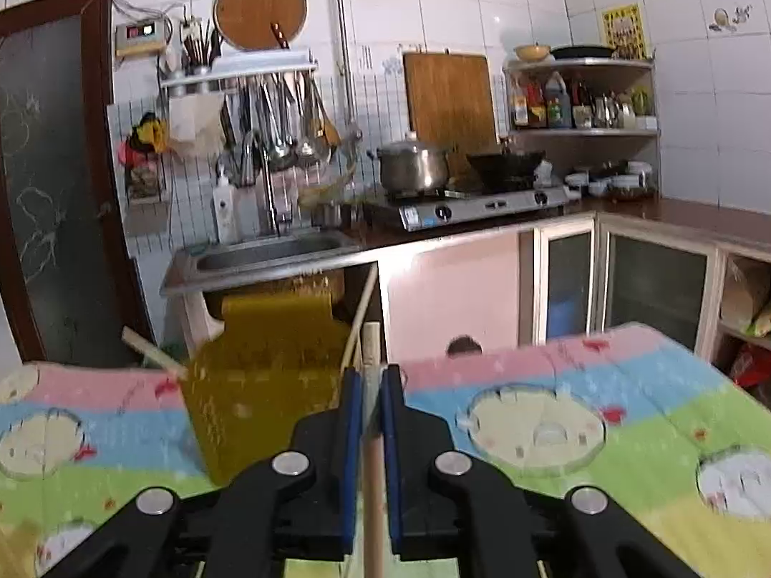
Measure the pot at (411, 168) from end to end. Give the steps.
Actual span ≈ 24.5 cm
Opposite edges: (380, 179), (446, 154)
Span in the image = √((446 - 380)² + (179 - 154)²) = 71 px
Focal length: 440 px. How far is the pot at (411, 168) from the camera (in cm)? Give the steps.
Distance = focal length · actual span / span in the image = 440 · 24.5 / 71 = 151.8 cm
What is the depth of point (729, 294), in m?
1.06
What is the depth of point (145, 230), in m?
1.54
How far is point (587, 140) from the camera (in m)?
2.03
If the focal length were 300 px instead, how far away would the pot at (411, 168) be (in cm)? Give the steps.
Distance = focal length · actual span / span in the image = 300 · 24.5 / 71 = 103.5 cm
